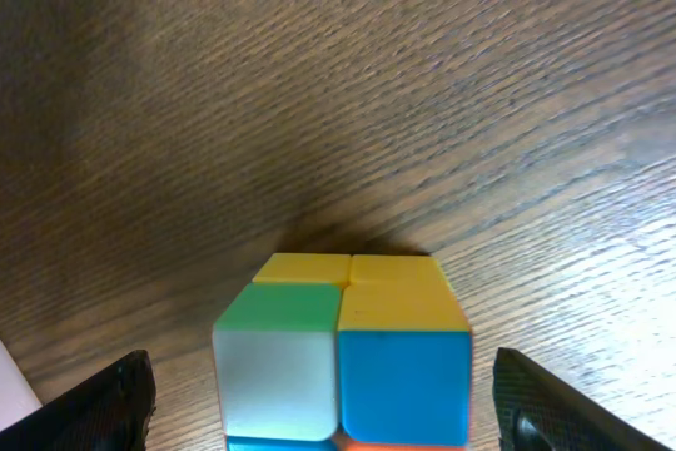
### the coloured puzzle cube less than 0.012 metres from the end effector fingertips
Nope

